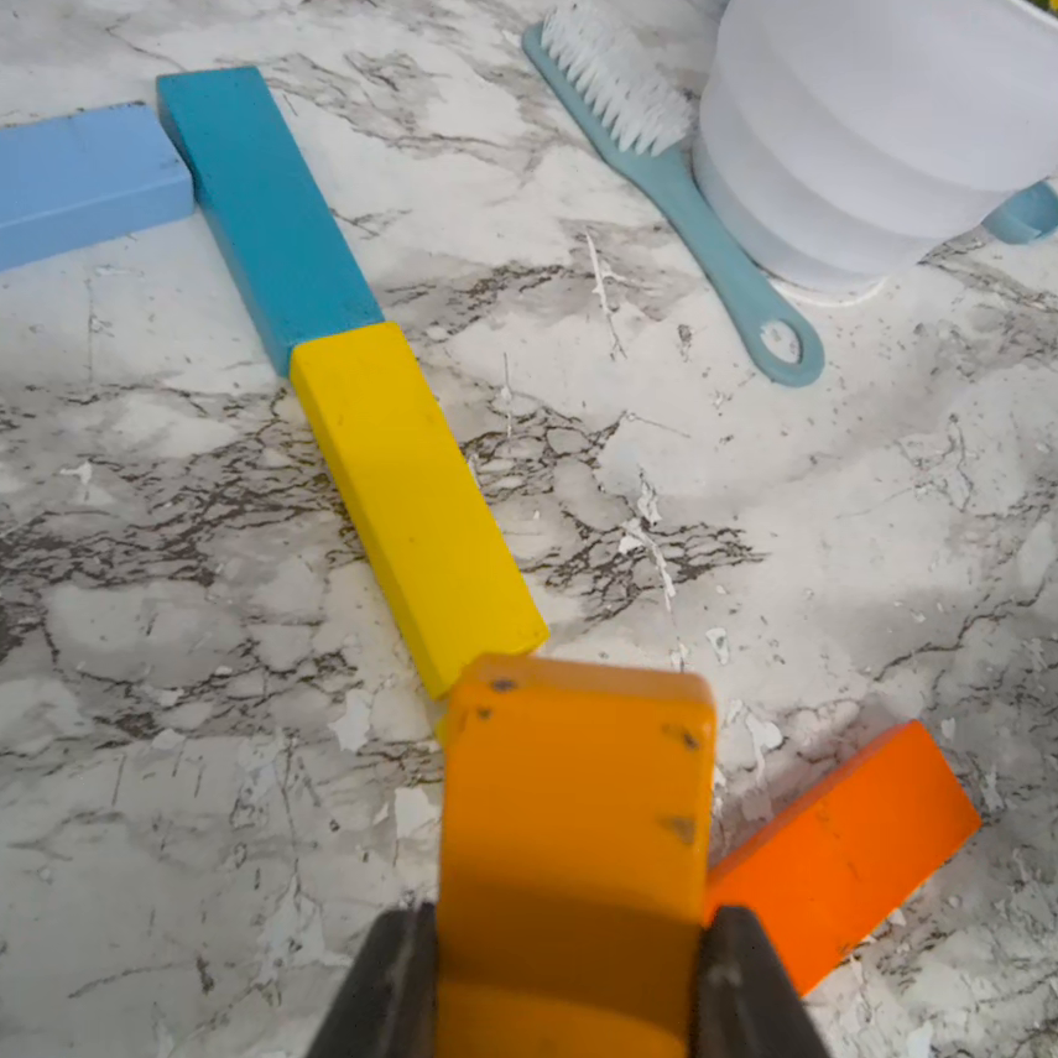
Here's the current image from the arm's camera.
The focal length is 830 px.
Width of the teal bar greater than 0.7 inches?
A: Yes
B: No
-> A
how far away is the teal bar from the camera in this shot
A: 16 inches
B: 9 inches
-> B
